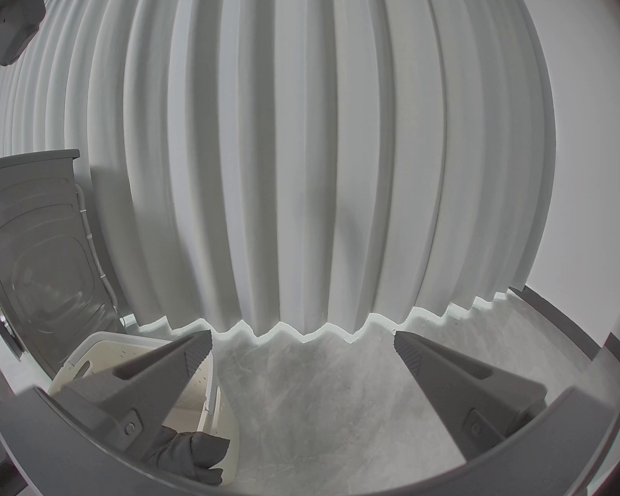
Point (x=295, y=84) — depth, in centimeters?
About 47.5 centimetres

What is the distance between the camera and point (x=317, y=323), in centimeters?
About 83.0 centimetres

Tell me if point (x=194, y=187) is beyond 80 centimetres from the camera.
Nope

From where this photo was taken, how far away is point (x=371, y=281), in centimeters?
About 75.8 centimetres

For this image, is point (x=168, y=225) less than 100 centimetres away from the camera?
Yep

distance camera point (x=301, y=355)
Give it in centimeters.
About 74.0 centimetres

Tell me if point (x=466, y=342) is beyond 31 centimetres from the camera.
Yep

